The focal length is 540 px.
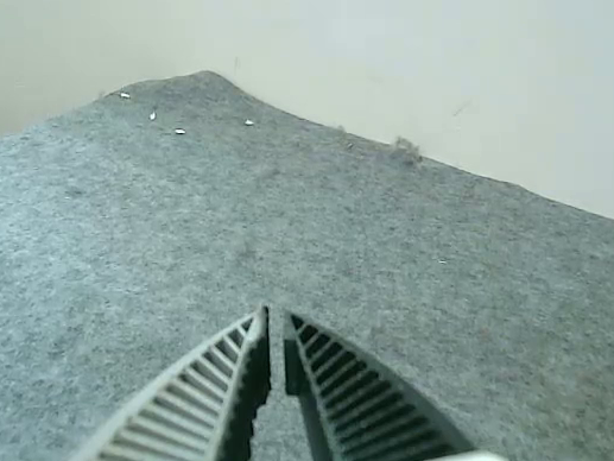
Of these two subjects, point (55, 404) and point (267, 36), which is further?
point (267, 36)

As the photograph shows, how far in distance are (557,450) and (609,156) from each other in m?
0.30

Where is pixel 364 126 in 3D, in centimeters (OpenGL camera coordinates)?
(6.4, 11.6, -59.7)

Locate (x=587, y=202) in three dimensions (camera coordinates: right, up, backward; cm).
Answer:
(27.6, 2.8, -52.1)

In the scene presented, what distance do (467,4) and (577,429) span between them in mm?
365

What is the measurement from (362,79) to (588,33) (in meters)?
0.22

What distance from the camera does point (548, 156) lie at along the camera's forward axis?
516mm

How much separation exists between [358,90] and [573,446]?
0.40 metres

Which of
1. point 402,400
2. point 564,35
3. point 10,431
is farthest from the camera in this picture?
point 564,35

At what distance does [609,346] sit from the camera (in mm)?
372

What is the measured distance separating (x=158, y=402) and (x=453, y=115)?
0.50 meters

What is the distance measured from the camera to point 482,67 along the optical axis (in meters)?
0.51

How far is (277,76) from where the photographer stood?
620 mm

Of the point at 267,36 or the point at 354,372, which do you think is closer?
the point at 354,372

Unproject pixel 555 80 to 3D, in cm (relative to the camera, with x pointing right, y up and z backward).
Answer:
(22.6, 13.7, -48.4)

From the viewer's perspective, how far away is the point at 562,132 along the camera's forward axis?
1.638 feet

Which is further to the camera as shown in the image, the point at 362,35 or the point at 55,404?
the point at 362,35

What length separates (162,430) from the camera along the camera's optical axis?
8.9 centimetres

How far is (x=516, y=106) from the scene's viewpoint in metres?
0.51

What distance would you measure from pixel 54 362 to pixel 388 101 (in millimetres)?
406

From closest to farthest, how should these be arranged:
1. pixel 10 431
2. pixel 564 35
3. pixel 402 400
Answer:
pixel 402 400 → pixel 10 431 → pixel 564 35

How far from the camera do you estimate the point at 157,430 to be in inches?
3.50

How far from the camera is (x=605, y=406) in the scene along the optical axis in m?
0.33
